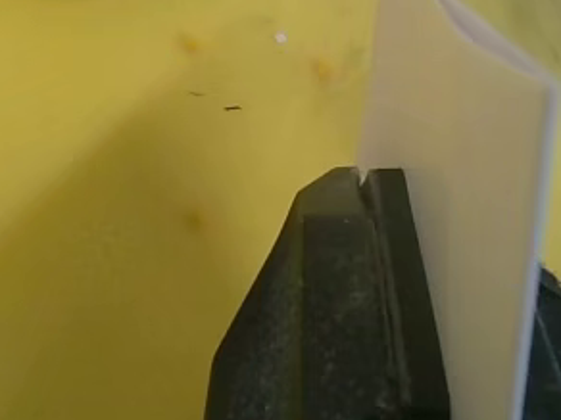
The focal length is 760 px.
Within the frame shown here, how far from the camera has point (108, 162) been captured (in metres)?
0.128

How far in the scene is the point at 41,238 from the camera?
0.115 metres

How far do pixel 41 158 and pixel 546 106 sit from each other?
0.087 m

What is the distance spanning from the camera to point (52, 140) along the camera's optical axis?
0.123 metres

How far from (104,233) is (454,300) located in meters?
0.071

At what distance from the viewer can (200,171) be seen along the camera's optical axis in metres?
0.139

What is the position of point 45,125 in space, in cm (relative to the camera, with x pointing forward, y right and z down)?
(12.4, -3.8, -1.4)

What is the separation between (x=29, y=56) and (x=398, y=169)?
74 millimetres

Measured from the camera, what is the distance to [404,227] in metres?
0.075

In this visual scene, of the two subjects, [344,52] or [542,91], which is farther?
[344,52]

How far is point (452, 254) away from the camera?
2.61 inches

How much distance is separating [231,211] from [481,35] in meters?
0.077

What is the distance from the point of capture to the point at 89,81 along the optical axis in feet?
0.437

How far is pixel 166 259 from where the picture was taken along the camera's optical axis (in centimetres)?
12.7

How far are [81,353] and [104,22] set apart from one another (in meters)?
0.064

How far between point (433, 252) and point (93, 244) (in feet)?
0.215

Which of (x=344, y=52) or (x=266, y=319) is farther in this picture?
(x=344, y=52)

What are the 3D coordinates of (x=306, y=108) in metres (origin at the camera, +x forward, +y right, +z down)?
(0.167, 0.006, -0.023)

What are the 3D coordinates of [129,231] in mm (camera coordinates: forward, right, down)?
(125, -24, 3)

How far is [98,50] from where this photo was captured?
13.8cm
